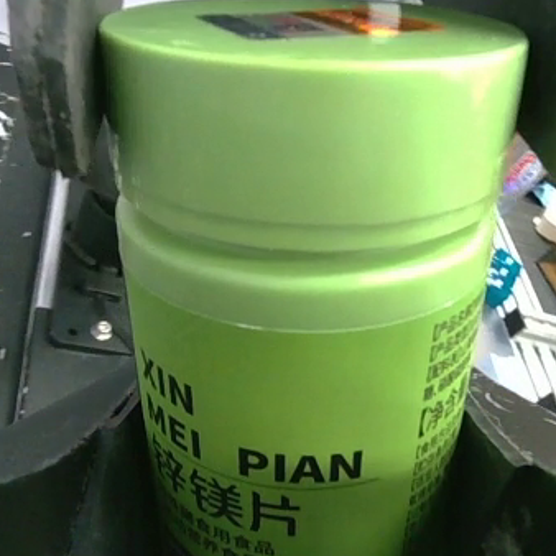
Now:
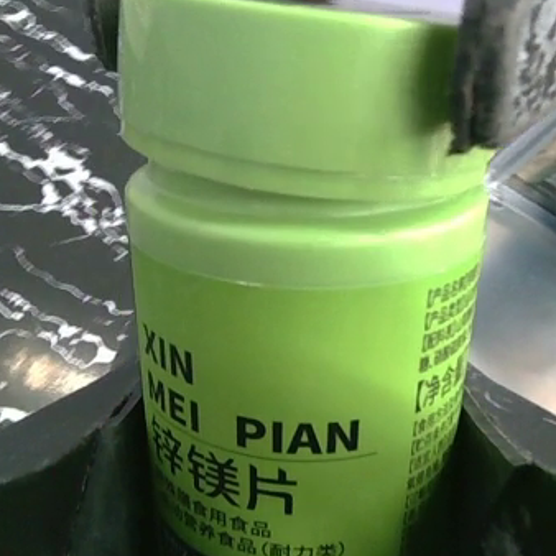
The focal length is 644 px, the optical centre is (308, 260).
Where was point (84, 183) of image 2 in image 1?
out of view
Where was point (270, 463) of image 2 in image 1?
moved
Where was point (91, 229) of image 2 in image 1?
out of view
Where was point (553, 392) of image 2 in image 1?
hidden
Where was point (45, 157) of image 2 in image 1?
out of view
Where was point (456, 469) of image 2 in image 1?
on the gripper
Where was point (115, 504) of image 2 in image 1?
on the gripper
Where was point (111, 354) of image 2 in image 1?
out of view
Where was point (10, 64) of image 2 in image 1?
out of view
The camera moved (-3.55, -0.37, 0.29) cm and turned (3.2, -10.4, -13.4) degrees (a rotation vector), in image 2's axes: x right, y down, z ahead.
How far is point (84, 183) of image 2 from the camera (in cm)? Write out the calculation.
In image 1: out of view, so can't triangulate
Estimated depth ≈ 48.6 cm
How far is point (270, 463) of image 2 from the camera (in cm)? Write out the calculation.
In image 1: it moved, so can't triangulate
Estimated depth ≈ 8.0 cm
